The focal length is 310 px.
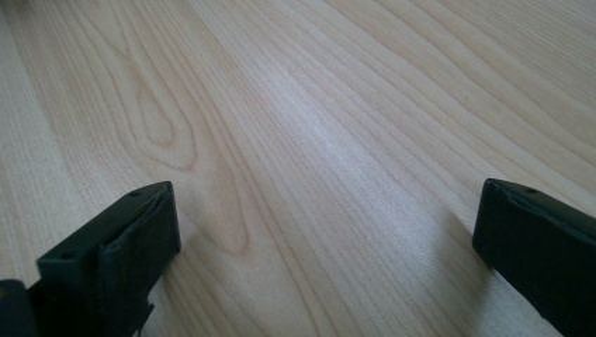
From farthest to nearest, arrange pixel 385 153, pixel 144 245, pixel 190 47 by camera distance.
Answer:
pixel 190 47 > pixel 385 153 > pixel 144 245

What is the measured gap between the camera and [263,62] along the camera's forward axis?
13.1cm

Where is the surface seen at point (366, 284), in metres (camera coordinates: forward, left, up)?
(0.090, -0.020, -0.034)

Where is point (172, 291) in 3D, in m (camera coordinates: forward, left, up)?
(0.089, 0.037, -0.036)

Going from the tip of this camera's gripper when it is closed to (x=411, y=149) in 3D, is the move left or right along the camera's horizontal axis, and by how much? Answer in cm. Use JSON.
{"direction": "right", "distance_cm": 3.2}

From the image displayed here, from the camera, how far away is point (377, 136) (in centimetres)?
11.4

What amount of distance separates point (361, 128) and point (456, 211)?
43 millimetres

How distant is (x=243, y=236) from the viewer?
9.6cm

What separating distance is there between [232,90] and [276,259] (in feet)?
0.228

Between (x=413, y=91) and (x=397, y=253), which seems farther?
(x=413, y=91)

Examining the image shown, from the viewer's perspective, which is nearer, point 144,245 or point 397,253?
point 144,245

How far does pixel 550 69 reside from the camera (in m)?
0.129

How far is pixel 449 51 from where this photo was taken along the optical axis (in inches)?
5.28

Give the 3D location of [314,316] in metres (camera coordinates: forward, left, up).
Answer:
(0.086, -0.005, -0.042)

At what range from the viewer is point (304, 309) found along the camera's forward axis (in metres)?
0.087

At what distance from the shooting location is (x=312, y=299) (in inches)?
3.46

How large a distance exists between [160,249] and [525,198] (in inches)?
3.39

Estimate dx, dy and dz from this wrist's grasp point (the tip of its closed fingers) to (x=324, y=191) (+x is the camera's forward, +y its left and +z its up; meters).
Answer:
(-0.009, 0.000, -0.001)

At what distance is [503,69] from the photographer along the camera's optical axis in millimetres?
129

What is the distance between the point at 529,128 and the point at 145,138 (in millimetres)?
145

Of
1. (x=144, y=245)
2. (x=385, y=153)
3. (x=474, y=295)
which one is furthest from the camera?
(x=385, y=153)

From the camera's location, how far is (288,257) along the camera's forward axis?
0.093 meters

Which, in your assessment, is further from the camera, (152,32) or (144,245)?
(152,32)

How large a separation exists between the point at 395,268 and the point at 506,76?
97 mm

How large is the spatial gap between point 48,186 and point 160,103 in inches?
1.89

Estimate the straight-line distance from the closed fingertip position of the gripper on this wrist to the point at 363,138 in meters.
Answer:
0.024

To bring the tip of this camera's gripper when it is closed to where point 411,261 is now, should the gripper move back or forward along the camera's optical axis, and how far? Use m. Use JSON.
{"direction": "back", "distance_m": 0.020}
